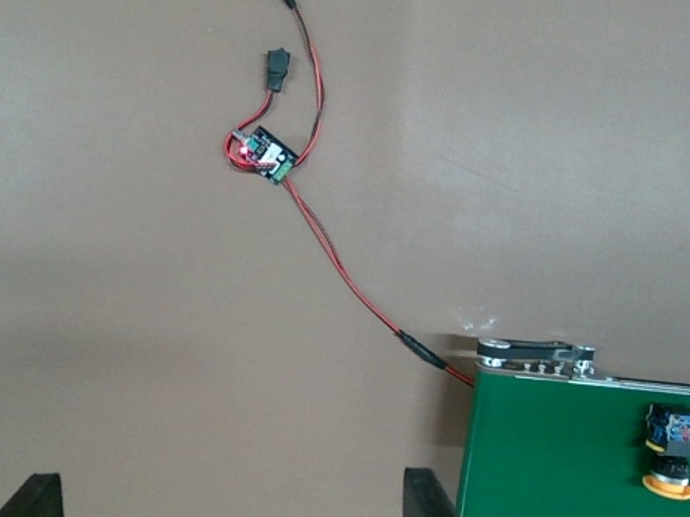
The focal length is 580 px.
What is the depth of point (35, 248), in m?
0.57
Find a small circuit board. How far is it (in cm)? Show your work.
Pixel: (276, 161)
Endpoints: (247, 138), (287, 171)
Apparent size = √((287 - 247)² + (171 - 138)²) = 52 px
Real size ≈ 4.9 cm
Distance = focal length · real size / apparent size = 580 · 4.9 / 52 = 54.7 cm
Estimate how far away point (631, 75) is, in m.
0.56
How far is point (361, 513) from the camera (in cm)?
60.3
